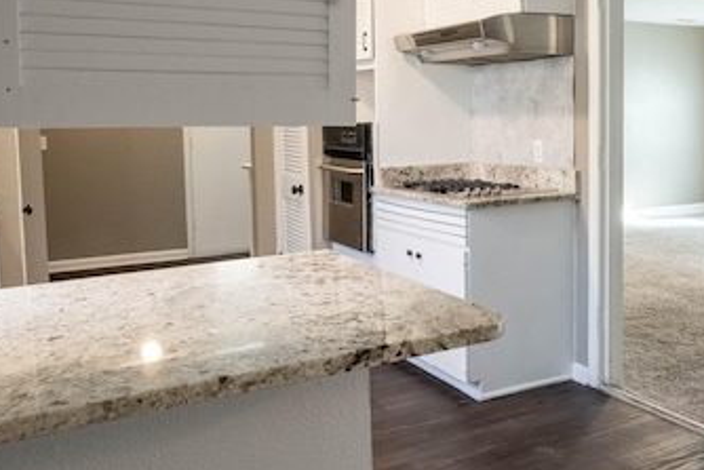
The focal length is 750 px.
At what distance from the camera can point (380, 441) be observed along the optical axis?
3009 mm

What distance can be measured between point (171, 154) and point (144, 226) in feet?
2.14

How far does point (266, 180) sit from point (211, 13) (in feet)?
13.8

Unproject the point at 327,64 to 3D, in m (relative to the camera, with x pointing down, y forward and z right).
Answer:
(-0.28, 1.24, -0.04)

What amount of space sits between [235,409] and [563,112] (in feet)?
8.58

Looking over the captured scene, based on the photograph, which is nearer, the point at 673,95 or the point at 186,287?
the point at 186,287

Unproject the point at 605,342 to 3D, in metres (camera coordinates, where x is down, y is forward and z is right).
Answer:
(0.49, 3.36, 1.17)

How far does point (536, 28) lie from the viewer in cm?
318

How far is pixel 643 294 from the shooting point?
499 cm

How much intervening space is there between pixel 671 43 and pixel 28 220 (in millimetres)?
7177

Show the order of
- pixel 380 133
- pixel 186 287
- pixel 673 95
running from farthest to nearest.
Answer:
pixel 673 95, pixel 380 133, pixel 186 287

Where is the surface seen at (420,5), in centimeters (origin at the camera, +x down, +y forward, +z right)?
(-125, 395, 37)

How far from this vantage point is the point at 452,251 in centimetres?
333

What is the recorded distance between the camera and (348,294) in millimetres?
1412

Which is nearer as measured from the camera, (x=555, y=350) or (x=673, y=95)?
(x=555, y=350)

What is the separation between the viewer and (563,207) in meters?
3.40

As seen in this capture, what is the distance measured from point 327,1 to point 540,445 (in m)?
2.17

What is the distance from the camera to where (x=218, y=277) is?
161 centimetres

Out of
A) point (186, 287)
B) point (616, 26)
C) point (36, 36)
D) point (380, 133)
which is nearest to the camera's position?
point (36, 36)

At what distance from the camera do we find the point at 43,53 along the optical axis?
3.65 feet

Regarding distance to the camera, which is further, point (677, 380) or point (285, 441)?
point (677, 380)

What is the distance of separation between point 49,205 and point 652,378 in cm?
493

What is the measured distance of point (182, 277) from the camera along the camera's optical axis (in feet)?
5.30
